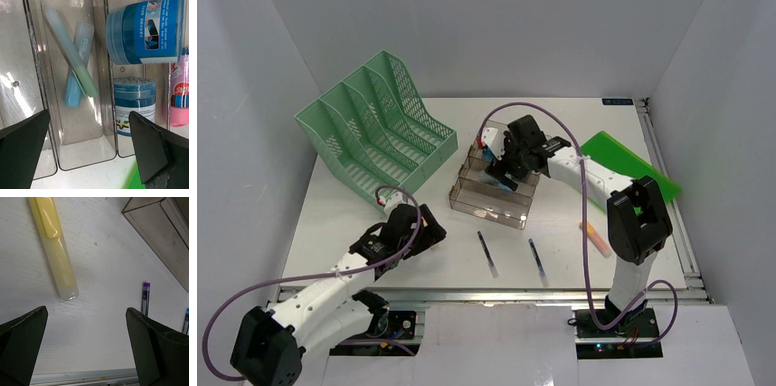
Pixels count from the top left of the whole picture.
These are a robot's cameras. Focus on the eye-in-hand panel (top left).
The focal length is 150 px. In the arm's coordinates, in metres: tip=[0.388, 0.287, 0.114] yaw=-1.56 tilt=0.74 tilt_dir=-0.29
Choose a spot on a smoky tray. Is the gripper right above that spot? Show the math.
Smoky tray: at (0, 78)
Going straight down, the gripper lands at: (77, 99)
Gap right in the picture: about -0.102 m
Gap up in the picture: about 0.030 m
Picture right, in the arm's axes = (cos(yaw), sin(yaw)) = (cos(-1.56), sin(-1.56)) = (0.011, -1.000)
Picture up, in the arm's axes = (-sin(yaw), cos(yaw)) = (1.000, 0.011)
Move = gap right * picture right + gap up * picture up = -0.102 * (0.011, -1.000) + 0.030 * (1.000, 0.011) = (0.029, 0.102) m
New position = tip + move = (0.388, 0.287) + (0.029, 0.102) = (0.417, 0.389) m
Length of the move = sqrt(0.029^2 + 0.102^2) = 0.106 m
Lined up (within 0.02 m)? 0.106 >= 0.02, so no
